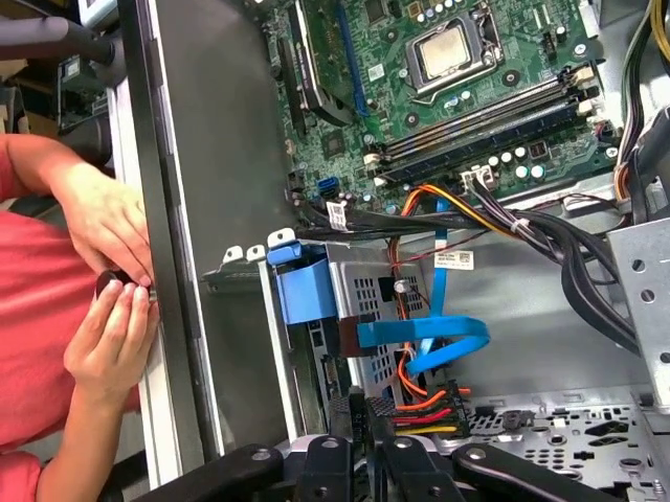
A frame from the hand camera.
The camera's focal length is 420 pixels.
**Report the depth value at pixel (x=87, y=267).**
66.7cm

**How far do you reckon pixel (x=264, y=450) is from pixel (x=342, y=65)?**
31.4cm

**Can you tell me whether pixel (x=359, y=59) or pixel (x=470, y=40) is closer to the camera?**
pixel (x=470, y=40)

